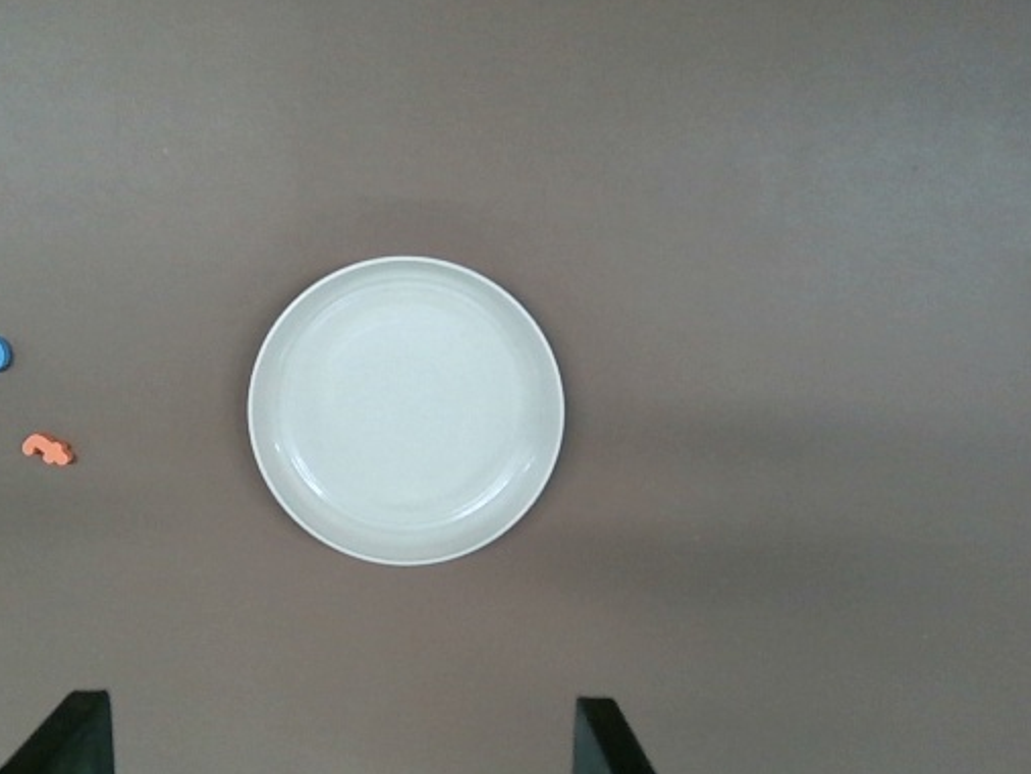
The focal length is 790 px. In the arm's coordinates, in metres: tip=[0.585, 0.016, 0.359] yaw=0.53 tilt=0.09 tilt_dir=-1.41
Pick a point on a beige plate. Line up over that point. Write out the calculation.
Beige plate: pixel (406, 410)
Where the gripper would land: (398, 409)
Error right in the image ≈ 0.005 m
Error up in the image ≈ -0.001 m
Image right, in the arm's axes = (cos(yaw), sin(yaw)) = (cos(0.53), sin(0.53)) = (0.863, 0.506)
Image up, in the arm's axes = (-sin(yaw), cos(yaw)) = (-0.506, 0.863)
Move = error right * image right + error up * image up = 0.005 * (0.863, 0.506) + (-0.001) * (-0.506, 0.863) = (0.005, 0.002) m
Target = tip + move = (0.585, 0.016) + (0.005, 0.002) = (0.590, 0.018) m
Length of the move = sqrt(0.005^2 + 0.002^2) = 0.005 m
Lined up already (within 0.02 m)? 0.005 < 0.02, so yes
